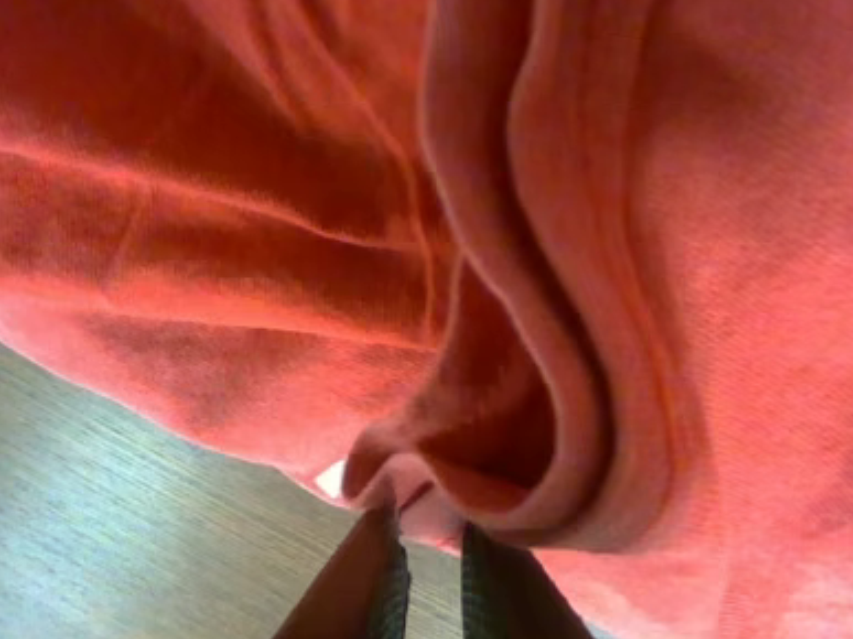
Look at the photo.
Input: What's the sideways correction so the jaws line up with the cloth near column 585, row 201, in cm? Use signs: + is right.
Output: +1.9
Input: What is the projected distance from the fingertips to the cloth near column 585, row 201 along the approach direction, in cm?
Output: 1.3
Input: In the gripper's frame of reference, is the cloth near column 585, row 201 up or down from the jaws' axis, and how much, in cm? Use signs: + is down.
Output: -4.4
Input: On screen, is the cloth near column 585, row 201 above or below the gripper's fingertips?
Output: above
